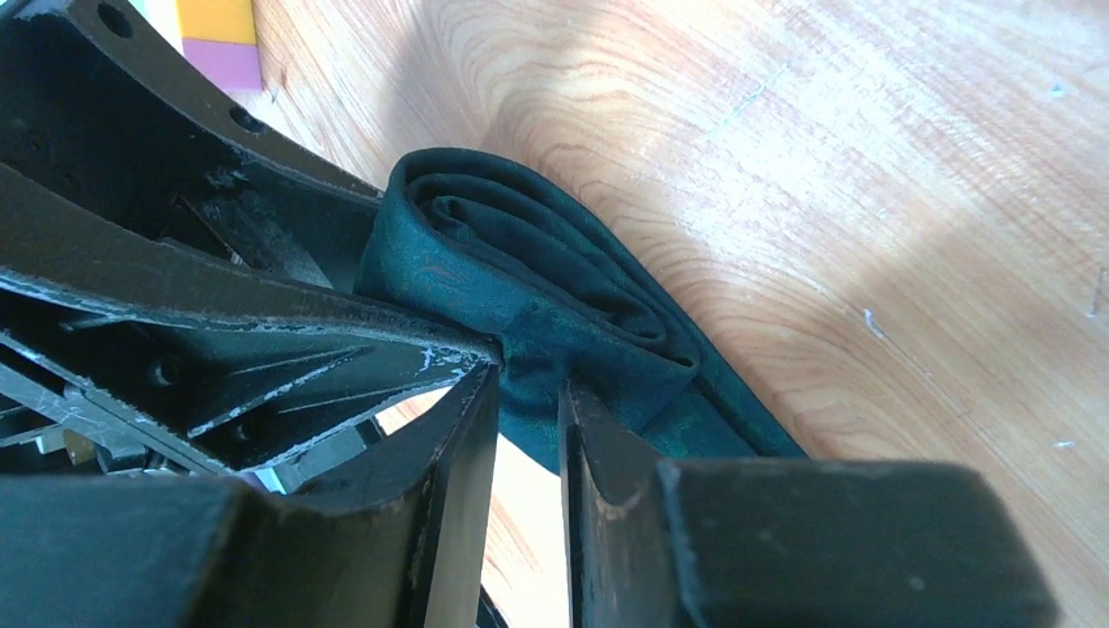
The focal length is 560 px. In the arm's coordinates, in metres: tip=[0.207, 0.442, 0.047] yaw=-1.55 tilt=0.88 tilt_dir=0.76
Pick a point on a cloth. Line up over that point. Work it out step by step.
Cloth: at (494, 255)
Going straight down, the gripper lands at: (526, 378)
Gap right in the picture ~ -0.002 m
Gap up in the picture ~ 0.034 m
Picture right, in the arm's axes = (cos(yaw), sin(yaw)) = (cos(-1.55), sin(-1.55)) = (0.021, -1.000)
Picture up, in the arm's axes = (-sin(yaw), cos(yaw)) = (1.000, 0.021)
Move = gap right * picture right + gap up * picture up = -0.002 * (0.021, -1.000) + 0.034 * (1.000, 0.021) = (0.034, 0.003) m
Target = tip + move = (0.207, 0.442) + (0.034, 0.003) = (0.241, 0.445) m
Distance to move = sqrt(0.034**2 + 0.003**2) = 0.034 m
Lined up already (within 0.02 m)? 0.034 >= 0.02, so no
